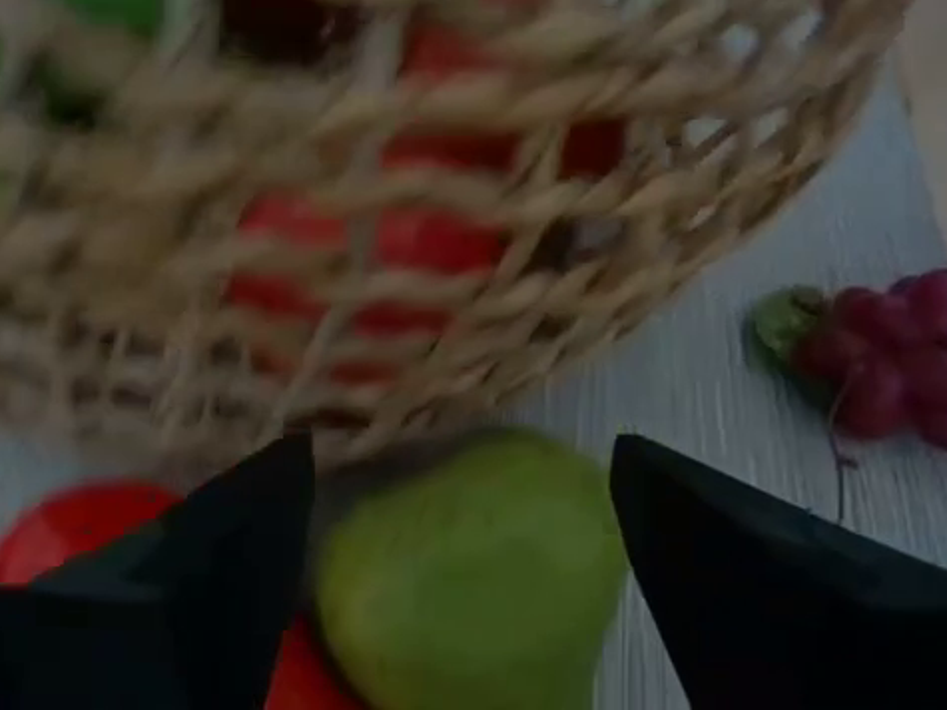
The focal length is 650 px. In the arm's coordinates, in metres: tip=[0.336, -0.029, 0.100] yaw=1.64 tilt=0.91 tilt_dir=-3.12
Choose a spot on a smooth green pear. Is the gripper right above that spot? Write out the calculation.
Smooth green pear: at (475, 561)
Where the gripper would land: (454, 530)
Error right in the image ≈ 0.005 m
Error up in the image ≈ -0.006 m
Image right, in the arm's axes = (cos(yaw), sin(yaw)) = (cos(1.64), sin(1.64)) = (-0.069, 0.998)
Image up, in the arm's axes = (-sin(yaw), cos(yaw)) = (-0.998, -0.069)
Move = error right * image right + error up * image up = 0.005 * (-0.069, 0.998) + (-0.006) * (-0.998, -0.069) = (0.006, 0.005) m
Goal = tip + move = (0.336, -0.029) + (0.006, 0.005) = (0.342, -0.024) m
Length of the move = sqrt(0.006^2 + 0.005^2) = 0.008 m
Lined up (within 0.02 m)? 0.008 < 0.02, so yes
